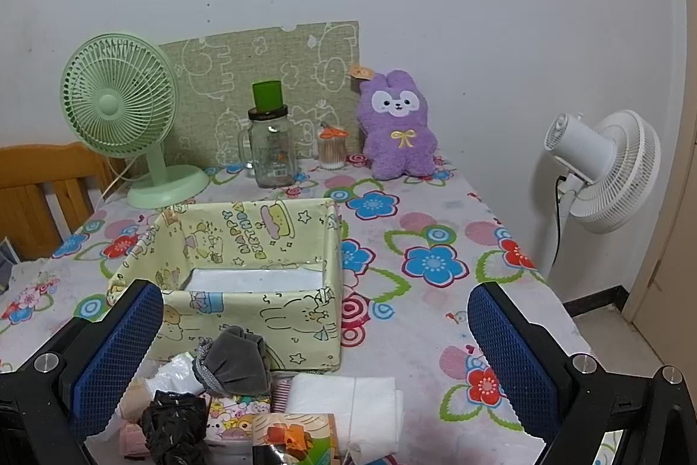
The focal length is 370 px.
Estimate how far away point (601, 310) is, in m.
1.057
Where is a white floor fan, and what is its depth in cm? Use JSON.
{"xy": [610, 162], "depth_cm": 58.4}
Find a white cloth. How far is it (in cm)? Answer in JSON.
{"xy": [366, 406], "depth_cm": 23.0}
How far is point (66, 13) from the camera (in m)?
0.635
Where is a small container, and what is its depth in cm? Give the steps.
Pixel: (273, 165)
Edges: (259, 82), (270, 187)
Apparent span = sqrt((270 - 259)^2 + (187 - 82)^2) = 106 px
Real span: about 18.6 cm
Distance from the camera = focal length * real span / apparent span = 370 * 18.6 / 106 = 64.9 cm
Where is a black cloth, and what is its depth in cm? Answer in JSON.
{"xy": [174, 420], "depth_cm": 20.6}
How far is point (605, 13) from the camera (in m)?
0.644
